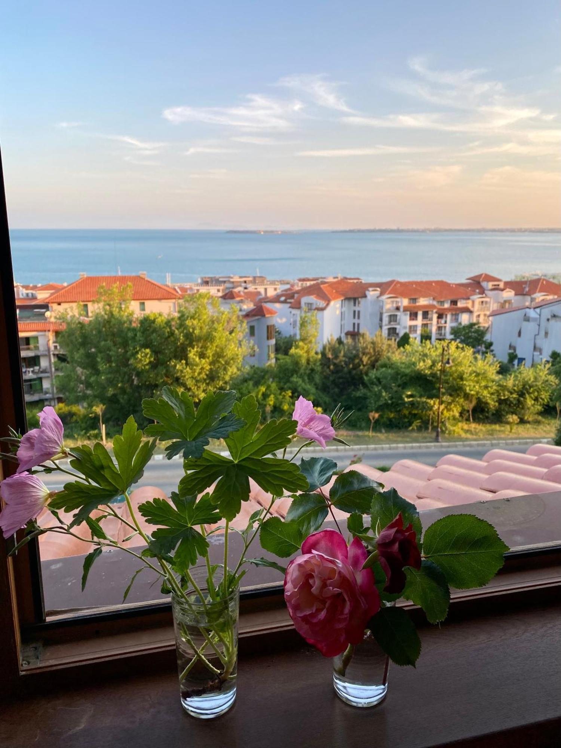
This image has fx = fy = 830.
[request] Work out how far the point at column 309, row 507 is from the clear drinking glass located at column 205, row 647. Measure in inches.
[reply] Around 6.5 inches, point to point.
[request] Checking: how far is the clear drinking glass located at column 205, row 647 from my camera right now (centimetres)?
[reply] Depth: 78.0 centimetres.
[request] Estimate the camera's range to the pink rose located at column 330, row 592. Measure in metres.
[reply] The depth is 0.722 metres.
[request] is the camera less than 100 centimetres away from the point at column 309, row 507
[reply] yes
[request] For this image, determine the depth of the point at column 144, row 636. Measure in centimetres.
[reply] I'd say 84.6 centimetres.
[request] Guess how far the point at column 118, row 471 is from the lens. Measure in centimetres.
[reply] Around 74.6 centimetres.
